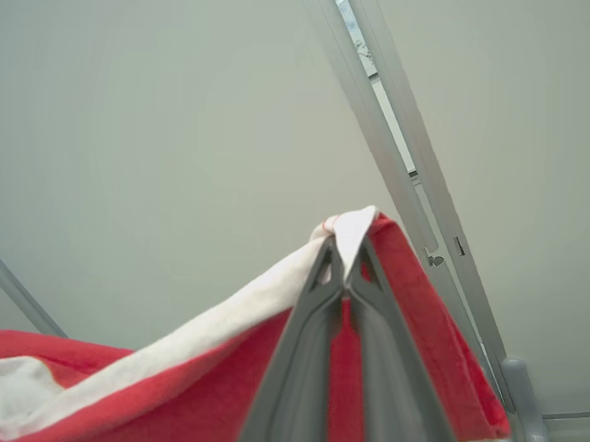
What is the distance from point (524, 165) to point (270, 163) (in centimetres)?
38.0

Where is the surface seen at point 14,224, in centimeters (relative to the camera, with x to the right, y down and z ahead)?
(-66.3, 0.7, 80.8)

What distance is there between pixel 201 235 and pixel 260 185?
0.18 m

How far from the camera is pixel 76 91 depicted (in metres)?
0.60

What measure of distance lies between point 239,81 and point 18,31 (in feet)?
1.41

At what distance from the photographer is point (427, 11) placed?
37.0 cm

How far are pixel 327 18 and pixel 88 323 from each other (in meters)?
0.93

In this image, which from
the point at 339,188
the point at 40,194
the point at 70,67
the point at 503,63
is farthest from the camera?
the point at 40,194

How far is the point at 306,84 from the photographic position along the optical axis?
460 mm

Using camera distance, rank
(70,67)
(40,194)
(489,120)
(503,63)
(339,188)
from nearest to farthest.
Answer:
1. (503,63)
2. (489,120)
3. (339,188)
4. (70,67)
5. (40,194)

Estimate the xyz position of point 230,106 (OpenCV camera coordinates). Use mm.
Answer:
(-102, -182, 516)

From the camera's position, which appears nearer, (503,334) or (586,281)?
(586,281)

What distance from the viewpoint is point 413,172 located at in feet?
1.50

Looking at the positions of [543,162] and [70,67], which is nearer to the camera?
[543,162]

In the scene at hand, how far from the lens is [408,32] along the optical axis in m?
0.39

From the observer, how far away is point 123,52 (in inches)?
21.12

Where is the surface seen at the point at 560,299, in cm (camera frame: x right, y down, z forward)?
(41.9, 12.6, 44.8)

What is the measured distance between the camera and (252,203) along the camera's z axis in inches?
22.70

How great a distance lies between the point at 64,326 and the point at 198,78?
81.3cm

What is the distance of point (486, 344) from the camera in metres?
0.53

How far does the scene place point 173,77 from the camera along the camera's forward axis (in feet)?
1.73

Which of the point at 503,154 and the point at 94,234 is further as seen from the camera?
the point at 94,234

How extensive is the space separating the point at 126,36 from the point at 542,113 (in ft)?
2.05
